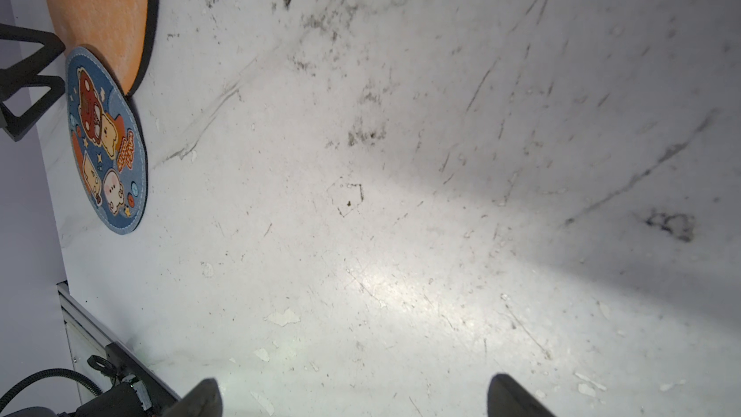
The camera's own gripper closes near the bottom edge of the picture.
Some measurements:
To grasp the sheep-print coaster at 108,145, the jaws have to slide left.
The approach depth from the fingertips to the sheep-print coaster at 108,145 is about 25.6 cm.
